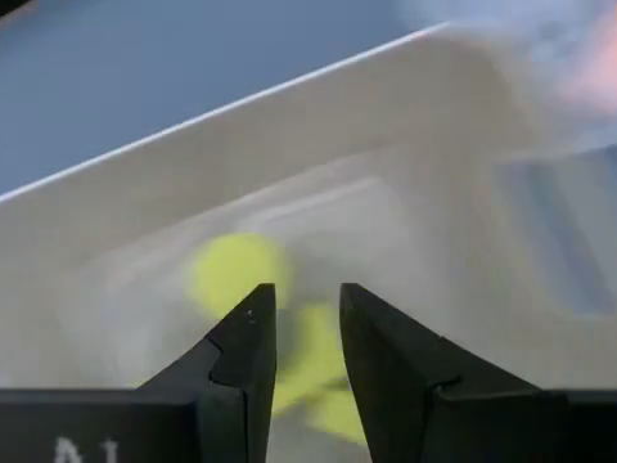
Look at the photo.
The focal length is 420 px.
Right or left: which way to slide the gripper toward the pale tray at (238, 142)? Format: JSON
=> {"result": "left"}
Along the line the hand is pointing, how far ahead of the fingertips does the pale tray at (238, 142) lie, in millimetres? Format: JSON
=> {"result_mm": 108}
